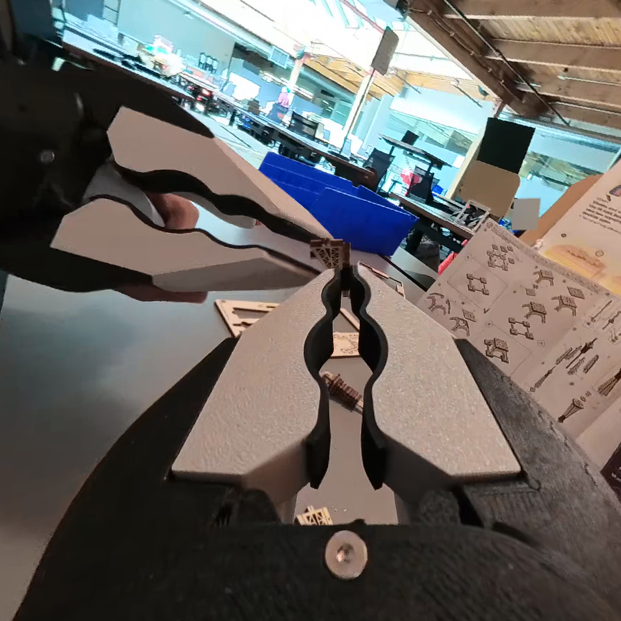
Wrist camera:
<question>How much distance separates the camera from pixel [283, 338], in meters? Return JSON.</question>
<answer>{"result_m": 0.096}</answer>
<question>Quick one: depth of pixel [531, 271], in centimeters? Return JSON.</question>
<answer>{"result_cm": 45.8}</answer>
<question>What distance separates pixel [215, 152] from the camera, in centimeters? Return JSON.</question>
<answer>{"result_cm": 15.1}</answer>
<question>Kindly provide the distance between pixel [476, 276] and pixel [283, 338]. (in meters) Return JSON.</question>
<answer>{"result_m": 0.458}</answer>
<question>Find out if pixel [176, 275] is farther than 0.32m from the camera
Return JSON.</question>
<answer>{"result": false}</answer>
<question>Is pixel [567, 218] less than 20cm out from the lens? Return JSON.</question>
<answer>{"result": false}</answer>
